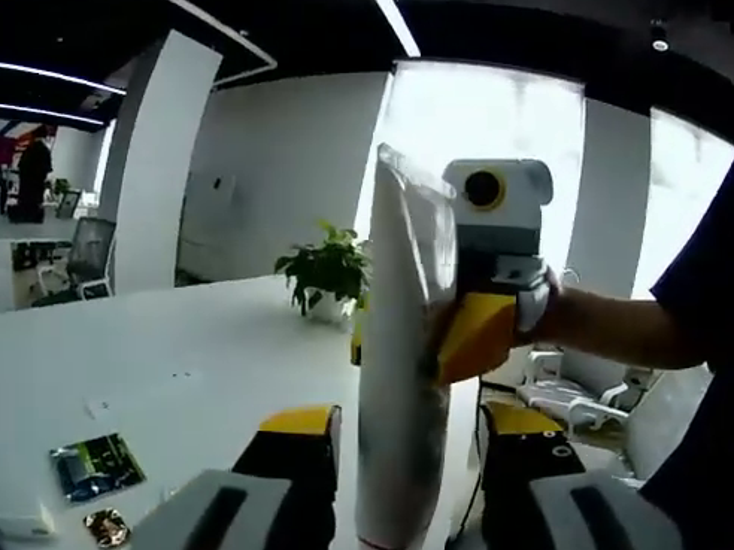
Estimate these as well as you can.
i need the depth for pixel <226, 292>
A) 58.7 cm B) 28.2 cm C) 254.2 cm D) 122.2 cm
D
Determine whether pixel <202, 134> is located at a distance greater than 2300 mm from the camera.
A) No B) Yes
B
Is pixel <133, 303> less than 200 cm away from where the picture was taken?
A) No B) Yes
B
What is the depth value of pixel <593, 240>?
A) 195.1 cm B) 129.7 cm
A
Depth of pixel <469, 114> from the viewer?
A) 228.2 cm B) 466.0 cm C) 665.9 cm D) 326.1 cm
A
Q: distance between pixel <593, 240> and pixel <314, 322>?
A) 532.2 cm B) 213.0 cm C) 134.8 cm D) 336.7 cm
B
